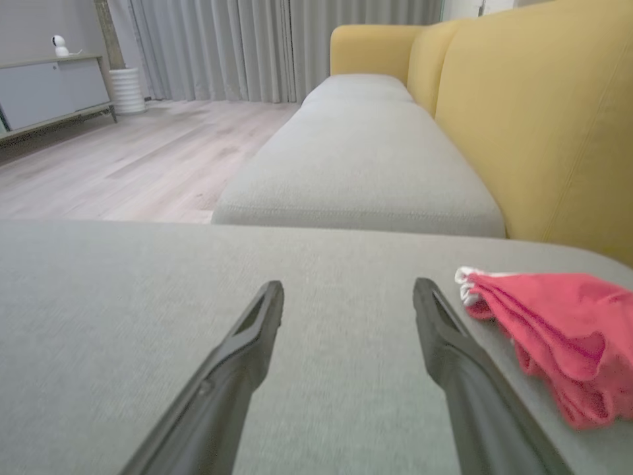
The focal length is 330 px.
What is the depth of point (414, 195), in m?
0.591
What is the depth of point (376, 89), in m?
1.693
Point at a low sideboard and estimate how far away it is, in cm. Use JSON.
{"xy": [1, 99], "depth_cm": 169.9}
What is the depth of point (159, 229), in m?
0.430
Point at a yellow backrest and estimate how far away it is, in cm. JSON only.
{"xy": [581, 132], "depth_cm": 46.3}
